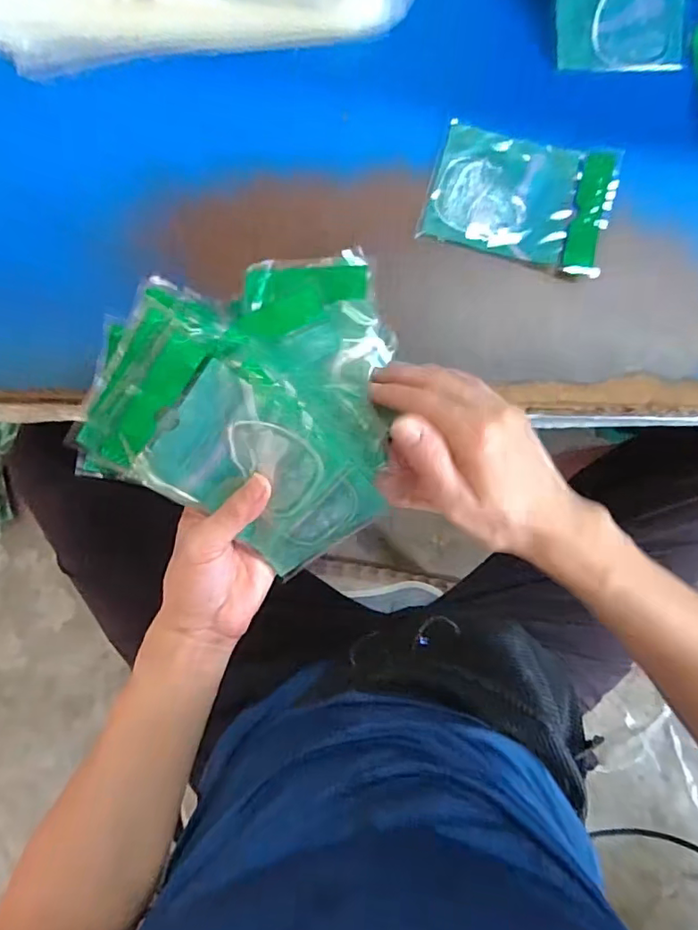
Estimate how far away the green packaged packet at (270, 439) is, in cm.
35.0
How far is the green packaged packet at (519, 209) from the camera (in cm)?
41.3
